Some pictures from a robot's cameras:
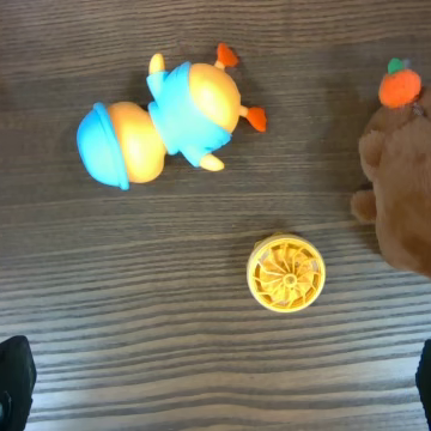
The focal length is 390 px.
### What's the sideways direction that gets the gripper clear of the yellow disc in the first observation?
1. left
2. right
1.

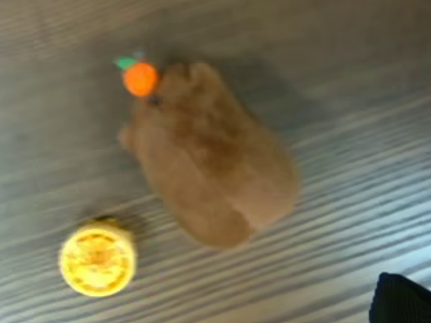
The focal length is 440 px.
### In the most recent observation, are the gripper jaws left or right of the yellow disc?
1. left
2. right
2.

